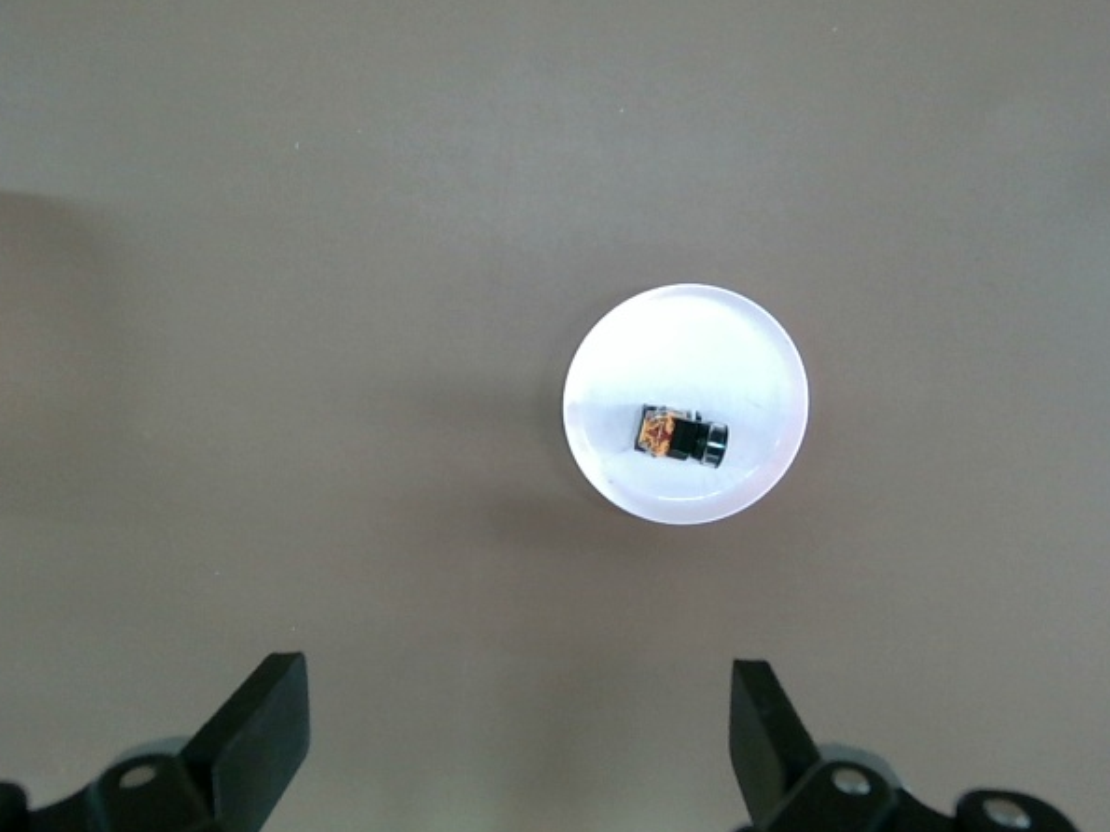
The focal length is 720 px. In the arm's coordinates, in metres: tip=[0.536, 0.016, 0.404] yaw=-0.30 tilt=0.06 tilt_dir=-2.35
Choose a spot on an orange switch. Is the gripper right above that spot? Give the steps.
Orange switch: at (679, 437)
Going straight down, the gripper lands at: (568, 405)
Error right in the image ≈ 0.084 m
Error up in the image ≈ -0.023 m
Image right, in the arm's axes = (cos(yaw), sin(yaw)) = (cos(-0.30), sin(-0.30)) = (0.955, -0.296)
Image up, in the arm's axes = (-sin(yaw), cos(yaw)) = (0.296, 0.955)
Move = error right × image right + error up × image up = 0.084 × (0.955, -0.296) + (-0.023) × (0.296, 0.955) = (0.073, -0.047) m
Goal = tip + move = (0.536, 0.016) + (0.073, -0.047) = (0.609, -0.031) m
Distance to move = √(0.073² + (-0.047)²) = 0.087 m
Lined up (within 0.02 m)? 0.087 ≥ 0.02, so no
